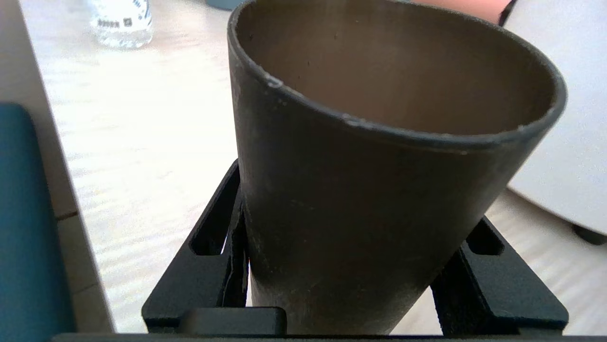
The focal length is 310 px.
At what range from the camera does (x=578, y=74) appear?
0.683 ft

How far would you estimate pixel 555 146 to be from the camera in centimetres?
22.9

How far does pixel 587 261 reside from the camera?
22.9 centimetres

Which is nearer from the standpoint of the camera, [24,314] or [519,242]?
[519,242]

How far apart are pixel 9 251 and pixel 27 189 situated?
16.1 centimetres

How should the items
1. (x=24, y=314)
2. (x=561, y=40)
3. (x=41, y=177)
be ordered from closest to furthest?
(x=561, y=40) < (x=24, y=314) < (x=41, y=177)

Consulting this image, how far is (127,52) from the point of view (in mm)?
424

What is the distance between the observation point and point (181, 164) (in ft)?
0.798

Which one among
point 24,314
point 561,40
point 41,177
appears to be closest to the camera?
point 561,40

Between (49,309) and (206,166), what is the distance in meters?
0.404

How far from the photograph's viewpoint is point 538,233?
0.796 ft

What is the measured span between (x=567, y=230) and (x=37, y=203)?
801 mm

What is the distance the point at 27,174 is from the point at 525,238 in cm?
84.3

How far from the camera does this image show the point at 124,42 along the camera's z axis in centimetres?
42.1

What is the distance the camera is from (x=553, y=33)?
0.214 metres

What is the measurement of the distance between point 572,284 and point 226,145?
0.279 m

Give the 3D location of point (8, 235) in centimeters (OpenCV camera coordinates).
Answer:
(-50.0, 10.4, 50.8)

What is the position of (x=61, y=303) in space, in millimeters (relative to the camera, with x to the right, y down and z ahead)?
(-369, 195, 457)

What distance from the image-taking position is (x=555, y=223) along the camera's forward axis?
255 mm

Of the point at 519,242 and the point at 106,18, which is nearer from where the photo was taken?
the point at 519,242

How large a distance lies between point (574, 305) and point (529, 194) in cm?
8.8

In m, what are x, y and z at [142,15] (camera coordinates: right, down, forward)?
(-0.240, -0.232, 0.444)
